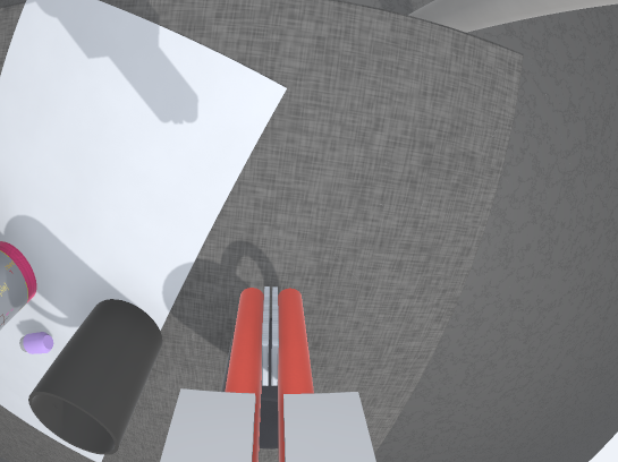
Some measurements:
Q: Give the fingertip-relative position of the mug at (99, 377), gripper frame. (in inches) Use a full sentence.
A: For the tool tip to get to the mug at (99, 377), move it 4.6 inches to the left, 3.4 inches down and 1.0 inches forward.
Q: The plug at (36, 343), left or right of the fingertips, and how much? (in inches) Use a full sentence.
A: Seen from the wrist camera, the plug at (36, 343) is offset from the fingertips by 9.6 inches to the left.
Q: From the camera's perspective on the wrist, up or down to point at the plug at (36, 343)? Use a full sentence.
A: The gripper, to aim squarely at the plug at (36, 343), must move in the image down.
